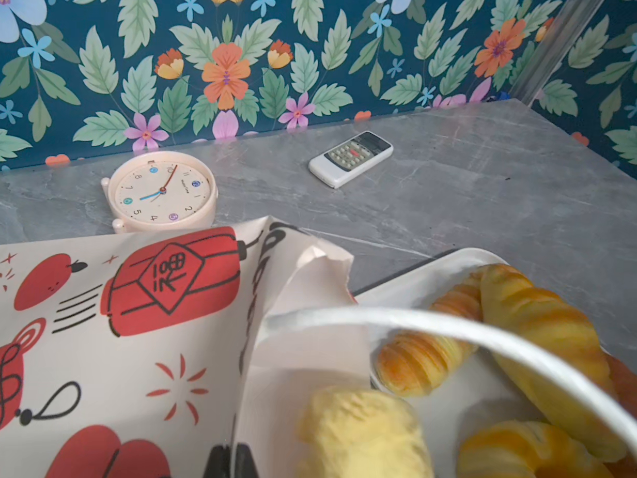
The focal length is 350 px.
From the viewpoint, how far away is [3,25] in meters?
0.323

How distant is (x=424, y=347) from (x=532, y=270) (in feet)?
0.713

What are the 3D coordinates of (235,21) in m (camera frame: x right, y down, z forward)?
(-0.111, -0.260, 0.454)

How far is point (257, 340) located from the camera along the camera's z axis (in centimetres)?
10.7

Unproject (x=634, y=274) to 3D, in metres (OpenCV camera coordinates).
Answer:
(0.351, 0.043, 0.501)

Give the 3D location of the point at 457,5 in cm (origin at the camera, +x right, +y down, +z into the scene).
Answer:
(19.5, -32.3, 61.4)

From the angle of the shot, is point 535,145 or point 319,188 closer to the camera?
point 319,188

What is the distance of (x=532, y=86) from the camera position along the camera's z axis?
31.07 inches

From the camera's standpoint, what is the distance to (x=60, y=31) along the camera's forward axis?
35.5cm

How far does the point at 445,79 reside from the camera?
700 millimetres

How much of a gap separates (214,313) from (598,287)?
48.3cm

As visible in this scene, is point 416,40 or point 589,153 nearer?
point 416,40

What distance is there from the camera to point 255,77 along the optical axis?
0.514 m

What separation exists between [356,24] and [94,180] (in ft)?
1.383

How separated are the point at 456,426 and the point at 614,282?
28.9 centimetres

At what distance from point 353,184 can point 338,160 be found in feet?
0.124

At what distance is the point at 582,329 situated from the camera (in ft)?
1.031

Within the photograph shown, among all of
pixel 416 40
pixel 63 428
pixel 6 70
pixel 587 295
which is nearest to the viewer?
pixel 63 428

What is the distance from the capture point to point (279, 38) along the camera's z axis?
49.9cm

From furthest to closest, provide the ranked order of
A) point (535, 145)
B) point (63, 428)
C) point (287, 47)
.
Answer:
1. point (535, 145)
2. point (287, 47)
3. point (63, 428)

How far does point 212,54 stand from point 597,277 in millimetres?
531

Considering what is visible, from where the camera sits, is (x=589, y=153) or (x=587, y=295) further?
(x=589, y=153)

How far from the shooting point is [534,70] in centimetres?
77.4
